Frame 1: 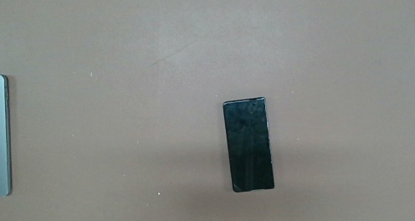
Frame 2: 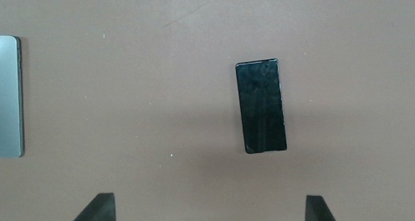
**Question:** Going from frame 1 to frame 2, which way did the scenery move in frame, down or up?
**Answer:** up

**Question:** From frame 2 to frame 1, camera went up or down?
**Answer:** up

